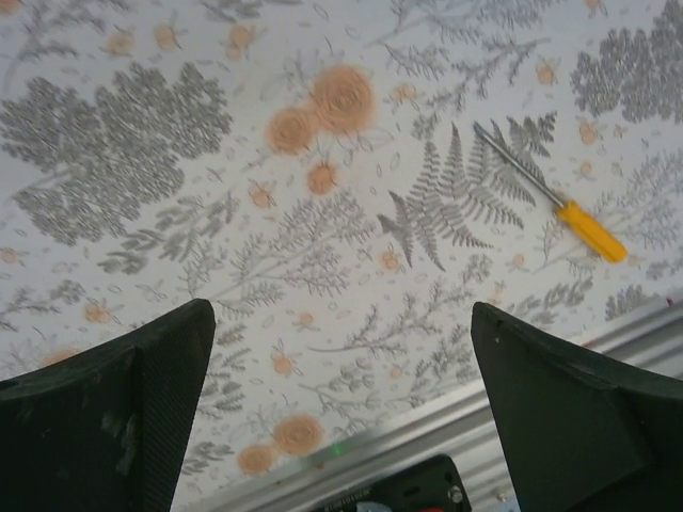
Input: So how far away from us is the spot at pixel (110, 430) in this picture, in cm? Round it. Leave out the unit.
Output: 8
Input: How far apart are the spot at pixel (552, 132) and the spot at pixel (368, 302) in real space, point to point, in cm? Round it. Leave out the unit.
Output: 19
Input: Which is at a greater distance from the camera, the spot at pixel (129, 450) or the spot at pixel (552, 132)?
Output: spot at pixel (552, 132)
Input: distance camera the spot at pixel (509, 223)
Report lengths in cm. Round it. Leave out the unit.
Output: 33
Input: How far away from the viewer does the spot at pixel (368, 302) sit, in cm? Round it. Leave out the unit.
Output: 33
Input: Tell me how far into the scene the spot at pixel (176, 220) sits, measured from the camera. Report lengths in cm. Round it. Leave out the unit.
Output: 29
